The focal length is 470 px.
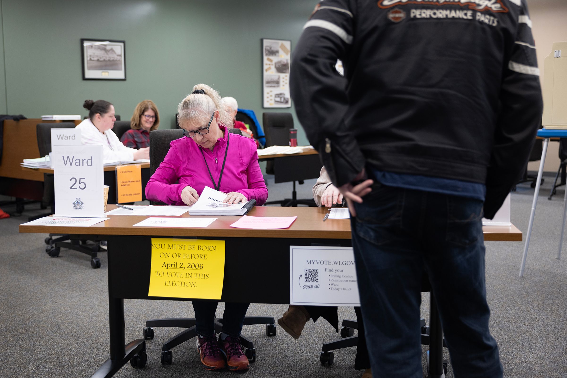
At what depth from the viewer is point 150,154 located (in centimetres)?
229

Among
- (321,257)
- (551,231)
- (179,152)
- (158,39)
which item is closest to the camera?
(321,257)

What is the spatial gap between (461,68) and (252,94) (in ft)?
21.4

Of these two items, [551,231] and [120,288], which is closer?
[120,288]

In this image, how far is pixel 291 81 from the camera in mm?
915

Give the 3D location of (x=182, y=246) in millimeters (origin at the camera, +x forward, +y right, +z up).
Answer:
(1556, -333, -190)

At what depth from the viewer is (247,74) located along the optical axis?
713 cm

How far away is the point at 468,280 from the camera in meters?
0.92

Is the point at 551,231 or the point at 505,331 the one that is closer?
the point at 505,331

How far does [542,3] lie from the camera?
24.6ft

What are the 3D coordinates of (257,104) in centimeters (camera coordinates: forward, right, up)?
(727, -40, 131)

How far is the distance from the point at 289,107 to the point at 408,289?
694 centimetres

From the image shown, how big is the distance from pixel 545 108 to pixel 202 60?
191 inches

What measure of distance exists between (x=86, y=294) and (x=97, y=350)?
732mm

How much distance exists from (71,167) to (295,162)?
2833 millimetres

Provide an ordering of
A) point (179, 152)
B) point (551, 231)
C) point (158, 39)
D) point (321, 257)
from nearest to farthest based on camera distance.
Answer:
point (321, 257)
point (179, 152)
point (551, 231)
point (158, 39)

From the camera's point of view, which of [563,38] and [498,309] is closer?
[498,309]

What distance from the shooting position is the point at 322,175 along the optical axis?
1920 mm

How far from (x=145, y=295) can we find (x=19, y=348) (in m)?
0.83

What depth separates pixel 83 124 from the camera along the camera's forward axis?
3.71 metres

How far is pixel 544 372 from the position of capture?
1795 millimetres

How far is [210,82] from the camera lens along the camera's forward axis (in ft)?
22.4

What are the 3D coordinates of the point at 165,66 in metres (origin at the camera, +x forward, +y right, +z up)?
(6.38, -1.60, 1.66)
